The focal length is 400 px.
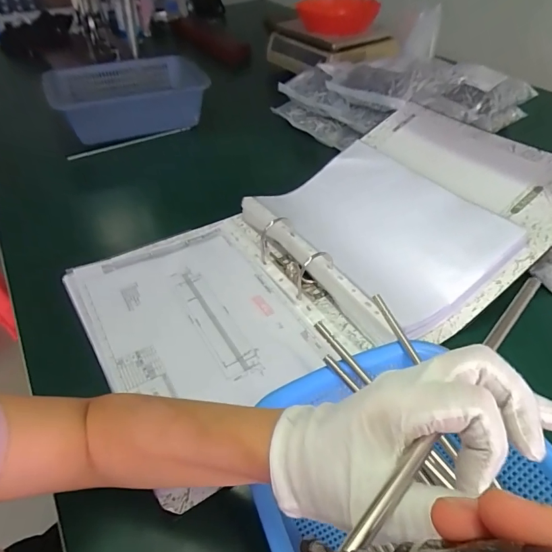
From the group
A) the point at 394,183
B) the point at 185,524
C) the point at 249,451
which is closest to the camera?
the point at 249,451

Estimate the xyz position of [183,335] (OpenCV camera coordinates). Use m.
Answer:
(-0.102, 0.065, 0.444)

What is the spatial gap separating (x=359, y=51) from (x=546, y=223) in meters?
0.649

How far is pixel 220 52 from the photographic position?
1070mm

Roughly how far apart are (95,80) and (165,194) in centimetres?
26.4

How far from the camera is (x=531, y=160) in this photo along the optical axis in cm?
54.2

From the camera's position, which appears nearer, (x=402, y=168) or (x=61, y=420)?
(x=61, y=420)

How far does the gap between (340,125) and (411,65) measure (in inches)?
5.99

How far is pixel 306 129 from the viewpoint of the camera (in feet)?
2.612

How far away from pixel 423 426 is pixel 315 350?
0.262 metres

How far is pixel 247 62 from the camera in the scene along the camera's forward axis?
104.9 centimetres

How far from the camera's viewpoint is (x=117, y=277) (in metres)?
0.500

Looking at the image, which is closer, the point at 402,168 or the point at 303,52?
the point at 402,168

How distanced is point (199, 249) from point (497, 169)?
1.393ft

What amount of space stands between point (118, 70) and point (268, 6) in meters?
0.769

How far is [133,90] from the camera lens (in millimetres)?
794

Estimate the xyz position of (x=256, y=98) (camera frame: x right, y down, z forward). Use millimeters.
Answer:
(-42, -392, 889)

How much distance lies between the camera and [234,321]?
18.19 inches

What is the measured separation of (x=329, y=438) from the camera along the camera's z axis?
201mm

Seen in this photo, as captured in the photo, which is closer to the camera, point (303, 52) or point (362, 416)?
point (362, 416)

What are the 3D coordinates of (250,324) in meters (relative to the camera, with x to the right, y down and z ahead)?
(-0.029, 0.055, 0.457)

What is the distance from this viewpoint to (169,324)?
0.455 m

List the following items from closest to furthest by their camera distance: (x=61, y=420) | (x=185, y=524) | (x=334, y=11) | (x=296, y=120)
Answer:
(x=61, y=420) < (x=185, y=524) < (x=296, y=120) < (x=334, y=11)
